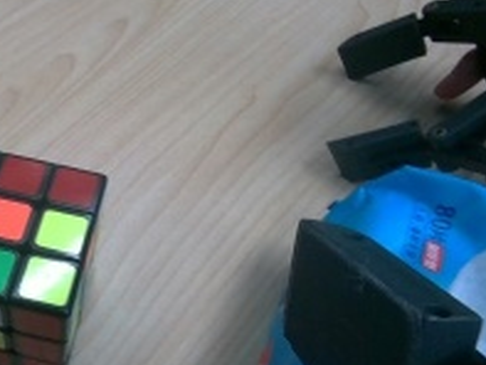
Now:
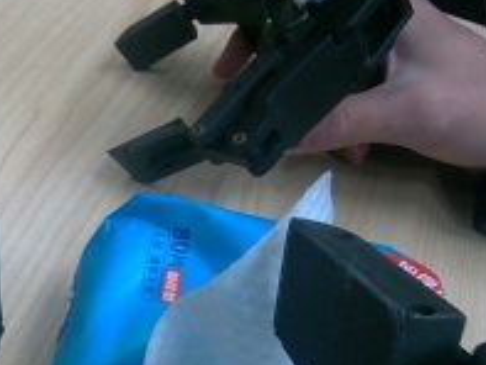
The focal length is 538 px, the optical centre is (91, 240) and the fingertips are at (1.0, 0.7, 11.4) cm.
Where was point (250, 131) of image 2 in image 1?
out of view
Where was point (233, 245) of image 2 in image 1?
out of view
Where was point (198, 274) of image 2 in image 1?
[460, 250]
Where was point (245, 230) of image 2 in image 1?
out of view
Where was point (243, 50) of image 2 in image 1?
[473, 73]
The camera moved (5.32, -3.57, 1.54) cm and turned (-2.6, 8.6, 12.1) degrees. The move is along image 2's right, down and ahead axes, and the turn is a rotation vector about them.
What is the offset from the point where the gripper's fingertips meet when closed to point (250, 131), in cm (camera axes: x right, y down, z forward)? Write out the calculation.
In image 1: out of view, so can't triangulate
Depth ≈ 20.8 cm
Right of the camera = (x - centre x) · depth / focal length = (250 - 91) · 20.8 / 538 = 6.1 cm
Down from the camera = (y - centre y) · depth / focal length = (131 - 240) · 20.8 / 538 = -4.2 cm
From the fingertips = (right, down, depth) - fingertips = (6.1, -4.2, 20.8) - (1.0, 0.7, 11.4) = (5.1, -4.9, 9.4) cm
Between the fingers? no
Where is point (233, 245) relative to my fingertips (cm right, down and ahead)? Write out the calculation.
In image 1: out of view, so can't triangulate
Depth ≈ 16.0 cm
Right of the camera = (x - centre x) · depth / focal length = (233 - 91) · 16.0 / 538 = 4.2 cm
Down from the camera = (y - centre y) · depth / focal length = (245 - 240) · 16.0 / 538 = 0.1 cm
From the fingertips = (right, down, depth) - fingertips = (4.2, 0.1, 16.0) - (1.0, 0.7, 11.4) = (3.2, -0.6, 4.6) cm
Between the fingers? no
